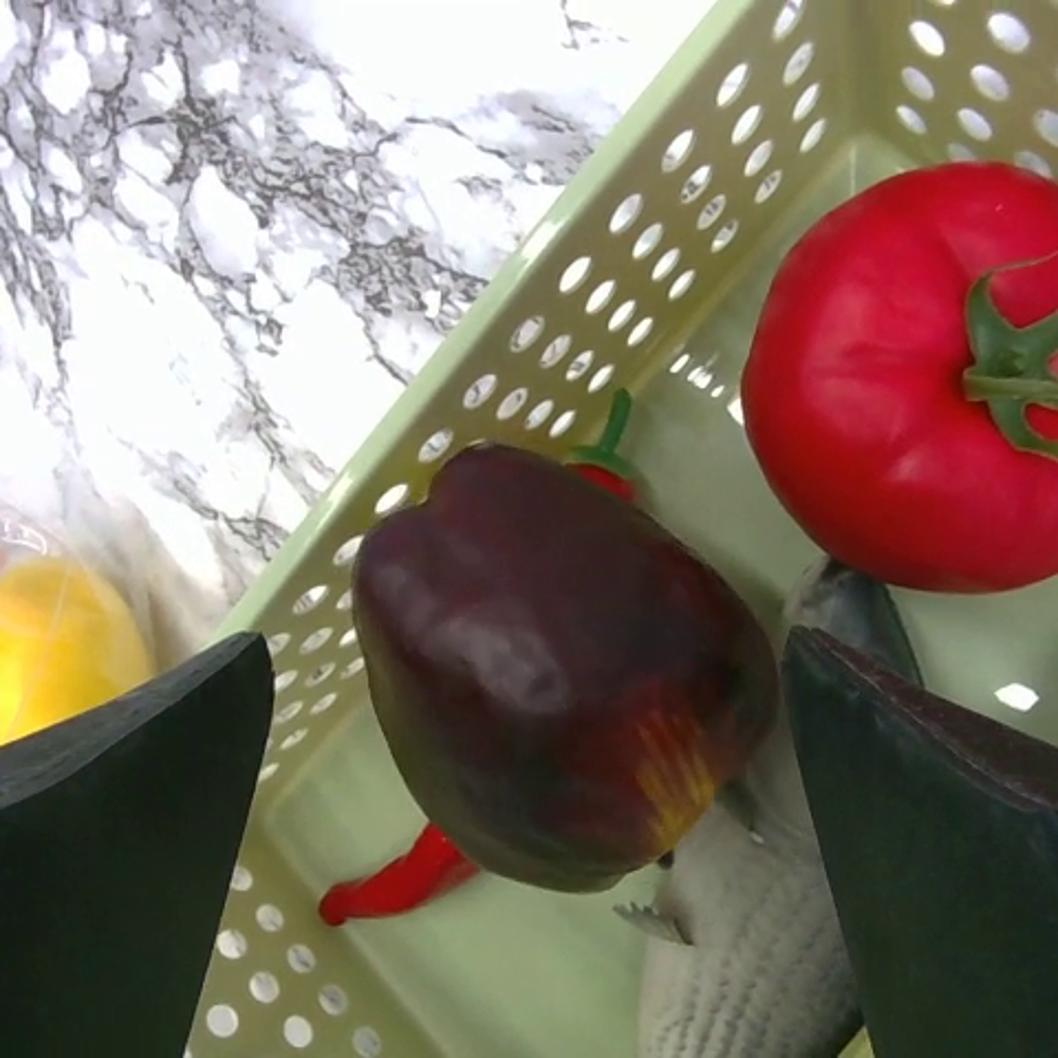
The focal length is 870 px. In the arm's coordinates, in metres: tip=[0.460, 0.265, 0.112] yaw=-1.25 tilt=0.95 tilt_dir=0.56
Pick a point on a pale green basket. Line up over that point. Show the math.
Pale green basket: at (779, 111)
Where the gripper would land: (526, 648)
Gap right in the picture: about 0.042 m
Gap up in the picture: about 0.108 m
Picture right, in the arm's axes = (cos(yaw), sin(yaw)) = (cos(-1.25), sin(-1.25)) = (0.315, -0.949)
Picture up, in the arm's axes = (-sin(yaw), cos(yaw)) = (0.949, 0.315)
Move = gap right * picture right + gap up * picture up = 0.042 * (0.315, -0.949) + 0.108 * (0.949, 0.315) = (0.116, -0.006) m
Target = tip + move = (0.460, 0.265) + (0.116, -0.006) = (0.576, 0.259) m
Length of the move = sqrt(0.116^2 + (-0.006)^2) = 0.116 m
Already lined up (within 0.02 m)? 0.116 >= 0.02, so no
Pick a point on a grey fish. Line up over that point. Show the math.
Grey fish: at (748, 979)
Where the gripper would land: (526, 648)
Gap right in the picture: about 0.031 m
Gap up in the picture: about -0.078 m
Picture right, in the arm's axes = (cos(yaw), sin(yaw)) = (cos(-1.25), sin(-1.25)) = (0.315, -0.949)
Picture up, in the arm's axes = (-sin(yaw), cos(yaw)) = (0.949, 0.315)
Move = gap right * picture right + gap up * picture up = 0.031 * (0.315, -0.949) + (-0.078) * (0.949, 0.315) = (-0.064, -0.054) m
Target = tip + move = (0.460, 0.265) + (-0.064, -0.054) = (0.396, 0.211) m
Length of the move = sqrt((-0.064)^2 + (-0.054)^2) = 0.084 m
Already lined up (within 0.02 m)? 0.084 >= 0.02, so no
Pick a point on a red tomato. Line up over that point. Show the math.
Red tomato: at (895, 468)
Where the gripper would land: (526, 648)
Gap right in the picture: about 0.062 m
Gap up in the picture: about 0.031 m
Picture right, in the arm's axes = (cos(yaw), sin(yaw)) = (cos(-1.25), sin(-1.25)) = (0.315, -0.949)
Picture up, in the arm's axes = (-sin(yaw), cos(yaw)) = (0.949, 0.315)
Move = gap right * picture right + gap up * picture up = 0.062 * (0.315, -0.949) + 0.031 * (0.949, 0.315) = (0.049, -0.049) m
Target = tip + move = (0.460, 0.265) + (0.049, -0.049) = (0.509, 0.216) m
Length of the move = sqrt(0.049^2 + (-0.049)^2) = 0.069 m
Already lined up (within 0.02 m)? 0.069 >= 0.02, so no
